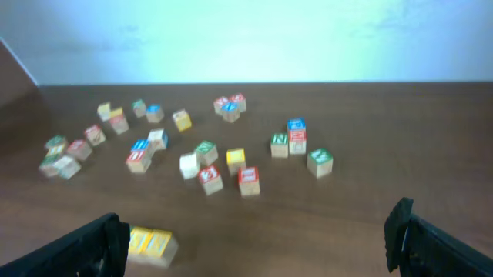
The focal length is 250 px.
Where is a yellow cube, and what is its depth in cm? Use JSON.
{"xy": [180, 115], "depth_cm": 56.8}
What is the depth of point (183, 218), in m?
0.386
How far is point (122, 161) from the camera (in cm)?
51.9
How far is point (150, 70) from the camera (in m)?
0.777
